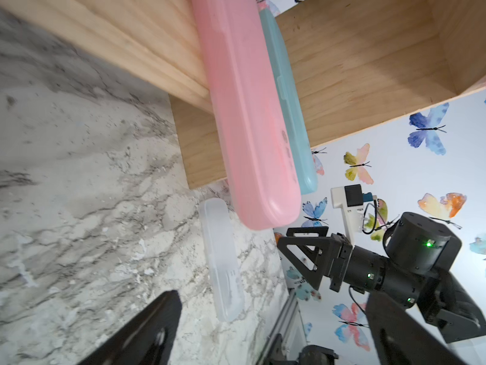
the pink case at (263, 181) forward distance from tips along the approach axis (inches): 1.2
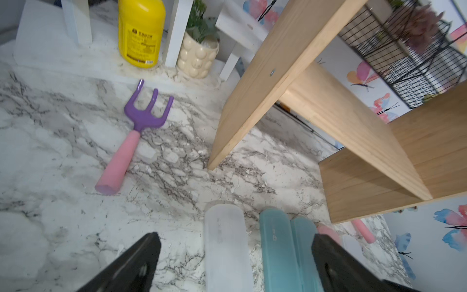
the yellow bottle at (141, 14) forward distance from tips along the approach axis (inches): 11.0
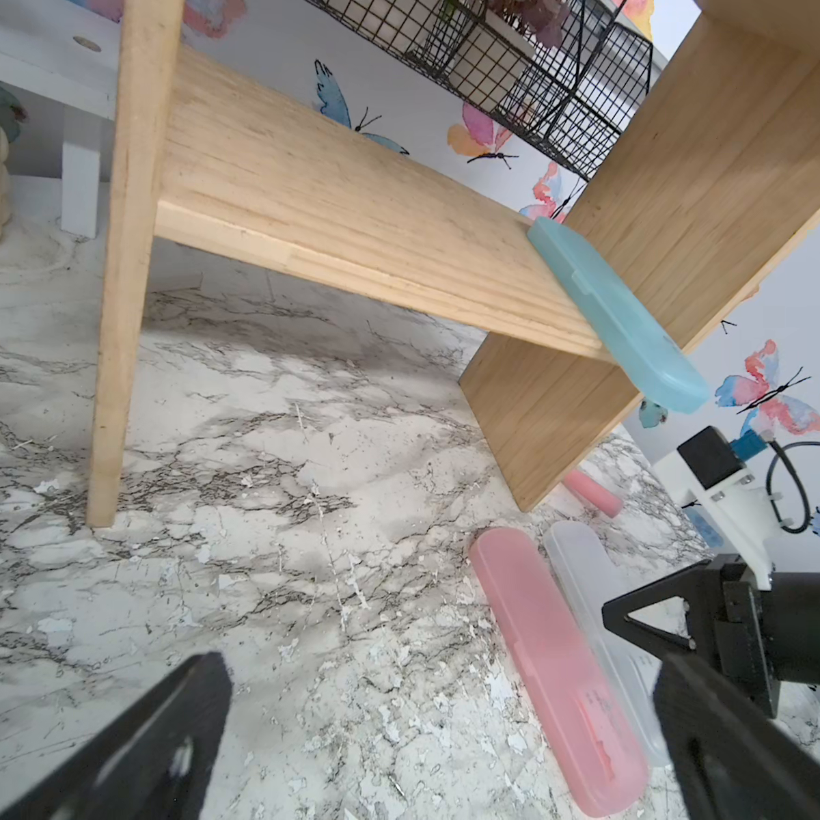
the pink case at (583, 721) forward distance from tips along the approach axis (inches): 6.2
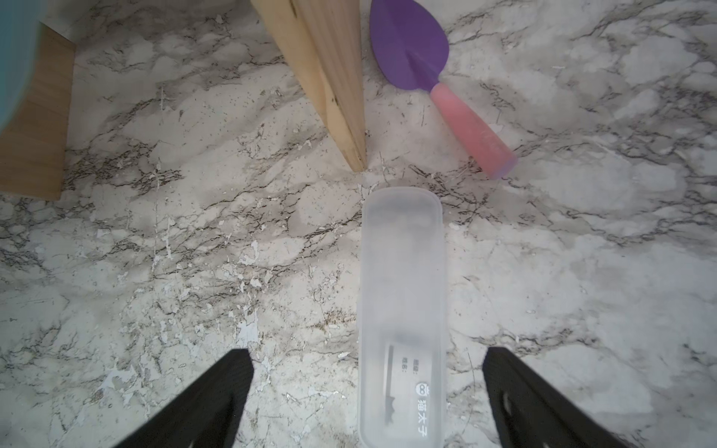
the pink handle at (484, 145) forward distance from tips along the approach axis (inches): 6.0
